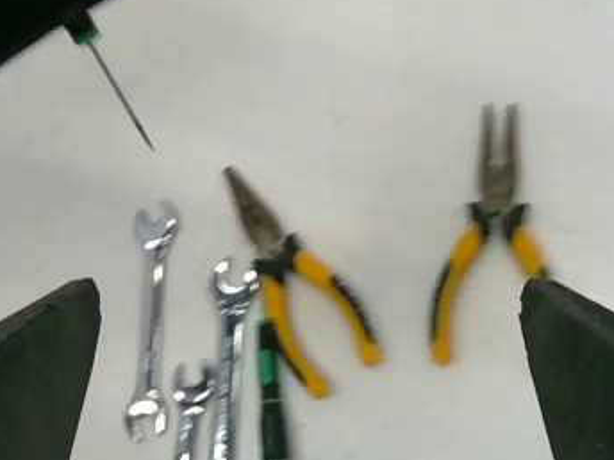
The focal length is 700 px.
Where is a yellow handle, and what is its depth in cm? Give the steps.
Position in the image: (472, 241)
Edges: (434, 359), (472, 223)
Size in pixels = √((472 - 434)² + (359 - 223)²) = 141 px
Real size ≈ 8.1 cm
Distance from the camera = focal length × real size / size in pixels = 700 × 8.1 / 141 = 40.2 cm
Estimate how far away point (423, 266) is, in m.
0.42
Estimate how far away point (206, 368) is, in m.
0.45
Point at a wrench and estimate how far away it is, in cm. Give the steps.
Position in the image: (154, 236)
Edges: (147, 420), (157, 219)
Size in pixels = √((157 - 147)² + (420 - 219)²) = 201 px
Real size ≈ 13.3 cm
Distance from the camera = focal length × real size / size in pixels = 700 × 13.3 / 201 = 46.3 cm
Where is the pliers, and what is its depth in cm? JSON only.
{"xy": [498, 213], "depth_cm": 41.0}
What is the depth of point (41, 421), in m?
0.12
